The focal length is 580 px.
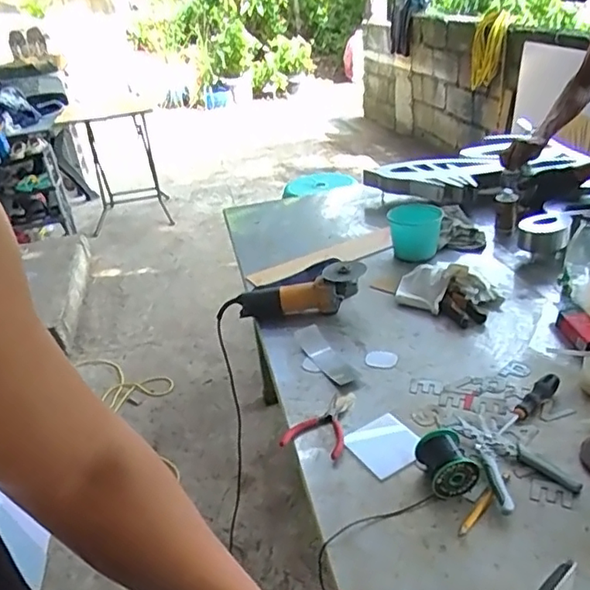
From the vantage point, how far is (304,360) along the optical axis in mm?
1127

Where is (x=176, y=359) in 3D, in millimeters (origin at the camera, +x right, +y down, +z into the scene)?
(-482, 262, 2357)

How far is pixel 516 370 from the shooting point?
1.056m

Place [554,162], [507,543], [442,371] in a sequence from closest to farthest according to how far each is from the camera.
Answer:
1. [507,543]
2. [442,371]
3. [554,162]

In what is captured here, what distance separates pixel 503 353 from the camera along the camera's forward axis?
110.6 cm

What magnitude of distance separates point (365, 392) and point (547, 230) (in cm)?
67.6

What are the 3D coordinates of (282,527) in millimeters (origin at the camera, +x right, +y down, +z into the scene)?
(-39, 707, 1768)

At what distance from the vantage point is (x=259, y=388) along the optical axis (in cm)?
220.3

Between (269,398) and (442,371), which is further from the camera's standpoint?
(269,398)

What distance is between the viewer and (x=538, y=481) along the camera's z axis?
83.2 cm

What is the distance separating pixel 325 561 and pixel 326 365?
409 millimetres

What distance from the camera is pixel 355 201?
177.5 cm

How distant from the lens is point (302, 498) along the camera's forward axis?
5.732 ft

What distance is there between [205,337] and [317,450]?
1693 mm

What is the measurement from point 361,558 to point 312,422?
0.885 feet

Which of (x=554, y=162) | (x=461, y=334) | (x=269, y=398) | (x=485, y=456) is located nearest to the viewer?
(x=485, y=456)

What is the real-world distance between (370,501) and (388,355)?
0.352m

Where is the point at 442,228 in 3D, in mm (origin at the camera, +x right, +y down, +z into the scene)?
(376, -169, 1484)

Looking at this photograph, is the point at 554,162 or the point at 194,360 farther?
the point at 194,360

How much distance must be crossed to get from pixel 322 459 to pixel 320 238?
809mm

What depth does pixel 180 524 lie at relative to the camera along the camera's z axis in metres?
0.453

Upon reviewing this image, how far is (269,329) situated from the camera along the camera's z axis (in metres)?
1.222

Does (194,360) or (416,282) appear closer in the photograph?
(416,282)
